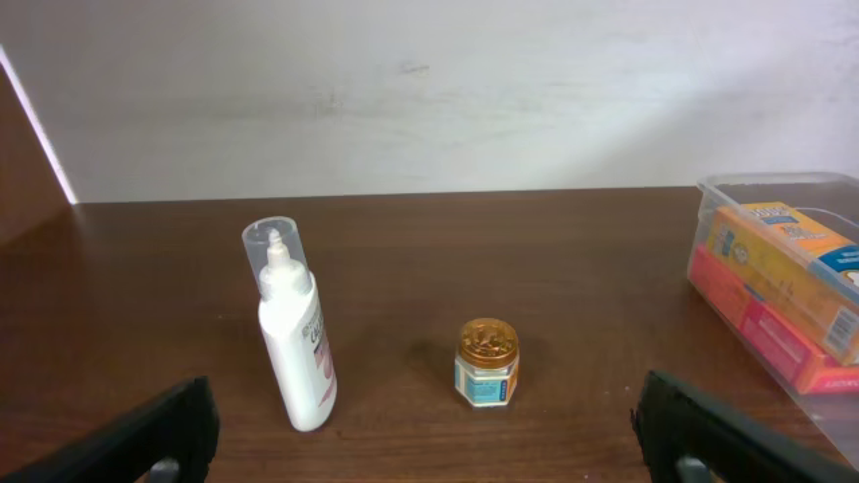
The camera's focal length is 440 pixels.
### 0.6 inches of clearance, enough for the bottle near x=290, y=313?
No.

